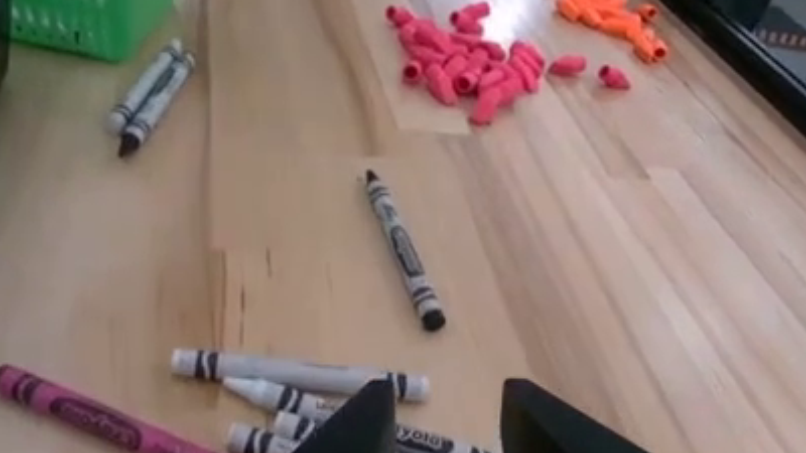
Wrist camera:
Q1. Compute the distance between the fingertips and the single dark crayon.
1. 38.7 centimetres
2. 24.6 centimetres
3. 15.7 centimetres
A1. 3.

